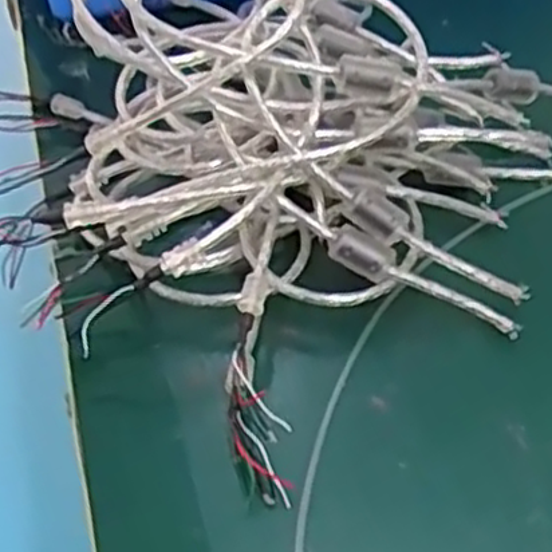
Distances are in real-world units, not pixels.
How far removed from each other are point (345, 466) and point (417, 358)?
0.198ft

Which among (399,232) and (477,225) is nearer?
(399,232)

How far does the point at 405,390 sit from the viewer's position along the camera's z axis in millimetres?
350

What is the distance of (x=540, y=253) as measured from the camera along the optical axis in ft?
1.283

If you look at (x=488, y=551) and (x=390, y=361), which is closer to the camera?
(x=488, y=551)

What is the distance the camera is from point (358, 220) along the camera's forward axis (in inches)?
14.09

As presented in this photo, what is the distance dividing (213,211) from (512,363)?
0.453 ft

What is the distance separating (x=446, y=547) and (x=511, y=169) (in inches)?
7.74

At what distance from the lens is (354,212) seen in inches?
14.00

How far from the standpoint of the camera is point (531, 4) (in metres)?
0.540

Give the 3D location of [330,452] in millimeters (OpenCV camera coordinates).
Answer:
(21, 67, 330)

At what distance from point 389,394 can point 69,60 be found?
0.256 metres

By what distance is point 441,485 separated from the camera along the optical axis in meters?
0.324

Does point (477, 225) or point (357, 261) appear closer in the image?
point (357, 261)

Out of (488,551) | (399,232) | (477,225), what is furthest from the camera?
(477,225)

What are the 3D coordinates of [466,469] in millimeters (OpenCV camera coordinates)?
(72, 73, 328)

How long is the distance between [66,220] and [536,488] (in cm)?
20.7

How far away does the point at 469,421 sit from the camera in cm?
34.0

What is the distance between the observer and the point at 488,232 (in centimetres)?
40.0

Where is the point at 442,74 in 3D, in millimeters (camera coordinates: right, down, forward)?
(77, -92, 401)

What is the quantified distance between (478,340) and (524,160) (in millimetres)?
118

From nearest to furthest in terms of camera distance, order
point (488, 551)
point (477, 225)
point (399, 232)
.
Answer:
point (488, 551), point (399, 232), point (477, 225)

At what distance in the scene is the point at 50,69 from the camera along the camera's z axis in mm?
483
